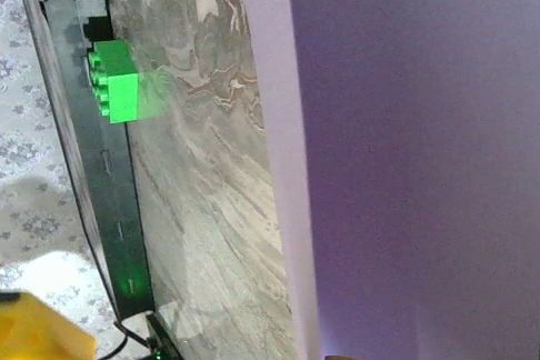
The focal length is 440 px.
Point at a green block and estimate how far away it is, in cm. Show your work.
Pixel: (113, 70)
Edges: (108, 41), (121, 121)
Size in pixels = √((121 - 108)² + (121 - 41)²) = 81 px
Actual size ≈ 5.5 cm
Depth = focal length · actual size / size in pixels = 440 · 5.5 / 81 = 29.9 cm
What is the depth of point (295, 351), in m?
0.185
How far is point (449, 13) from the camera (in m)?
0.067
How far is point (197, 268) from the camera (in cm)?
29.1
